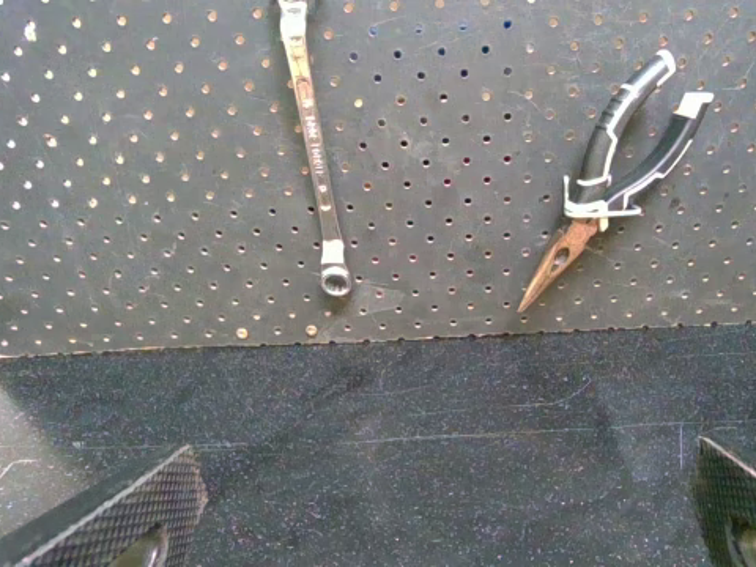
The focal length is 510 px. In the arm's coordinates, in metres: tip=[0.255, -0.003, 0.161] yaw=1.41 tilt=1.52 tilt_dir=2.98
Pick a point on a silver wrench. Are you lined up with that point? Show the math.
Silver wrench: pixel (314, 150)
Where the gripper would land if lowered straight down: below the picture
Gap right in the picture ≈ -0.086 m
Gap up in the picture ≈ 0.235 m
Picture right, in the arm's axes = (cos(yaw), sin(yaw)) = (cos(1.41), sin(1.41)) = (0.160, 0.987)
Picture up, in the arm's axes = (-sin(yaw), cos(yaw)) = (-0.987, 0.160)
Move = gap right * picture right + gap up * picture up = -0.086 * (0.160, 0.987) + 0.235 * (-0.987, 0.160) = (-0.246, -0.047) m
New position = tip + move = (0.255, -0.003) + (-0.246, -0.047) = (0.009, -0.050) m
Distance to move = sqrt((-0.246)^2 + (-0.047)^2) = 0.250 m
Lined up (within 0.02 m)? 0.250 >= 0.02, so no
